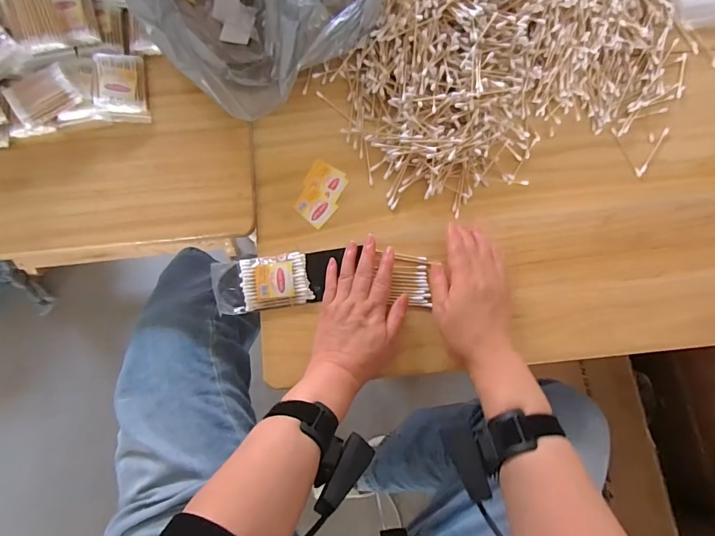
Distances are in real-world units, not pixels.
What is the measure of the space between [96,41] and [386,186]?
1.324 ft

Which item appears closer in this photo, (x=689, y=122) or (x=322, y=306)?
(x=322, y=306)

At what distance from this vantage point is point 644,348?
1.572 ft

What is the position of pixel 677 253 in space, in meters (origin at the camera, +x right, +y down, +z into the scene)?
(0.388, -0.018, 0.509)

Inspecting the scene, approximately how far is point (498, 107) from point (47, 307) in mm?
1034

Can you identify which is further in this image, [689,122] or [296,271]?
[689,122]

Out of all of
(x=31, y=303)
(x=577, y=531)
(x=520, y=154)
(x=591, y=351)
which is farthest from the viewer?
(x=31, y=303)

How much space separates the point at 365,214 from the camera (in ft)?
1.677

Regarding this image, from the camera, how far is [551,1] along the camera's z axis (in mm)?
475

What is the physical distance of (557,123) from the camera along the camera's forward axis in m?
0.533

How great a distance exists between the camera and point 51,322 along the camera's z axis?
94.2 cm

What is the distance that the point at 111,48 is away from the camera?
51.7 cm

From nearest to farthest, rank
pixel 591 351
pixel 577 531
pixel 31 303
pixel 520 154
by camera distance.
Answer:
1. pixel 577 531
2. pixel 591 351
3. pixel 520 154
4. pixel 31 303

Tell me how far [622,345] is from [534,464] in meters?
0.210

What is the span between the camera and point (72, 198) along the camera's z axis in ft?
1.614

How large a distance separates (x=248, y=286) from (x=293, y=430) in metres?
0.187

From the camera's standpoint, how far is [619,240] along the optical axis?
0.504 metres

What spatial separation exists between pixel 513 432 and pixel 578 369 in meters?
0.395

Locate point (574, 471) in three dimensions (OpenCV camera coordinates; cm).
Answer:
(18.3, 17.2, 35.3)

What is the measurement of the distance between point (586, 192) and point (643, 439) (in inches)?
14.44

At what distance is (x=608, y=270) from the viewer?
1.628 feet

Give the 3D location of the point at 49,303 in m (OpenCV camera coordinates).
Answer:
(-0.714, 0.083, 0.950)

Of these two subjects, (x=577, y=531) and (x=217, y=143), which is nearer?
(x=577, y=531)
